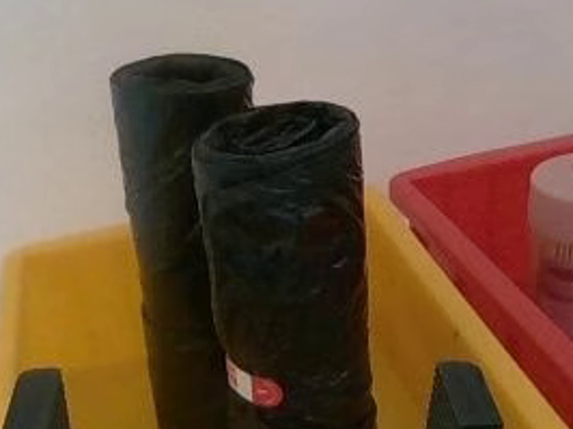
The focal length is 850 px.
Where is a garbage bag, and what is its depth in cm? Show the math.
Position in the image: (289, 343)
Edge pixels: (220, 346), (368, 336)
Size in pixels = √((368 − 220)² + (346 − 336)²) = 148 px
Actual size ≈ 4.5 cm
Depth = focal length × actual size ÷ size in pixels = 850 × 4.5 ÷ 148 = 25.8 cm
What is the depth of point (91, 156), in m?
0.454
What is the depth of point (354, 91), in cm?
47.7
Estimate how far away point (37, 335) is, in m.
0.429
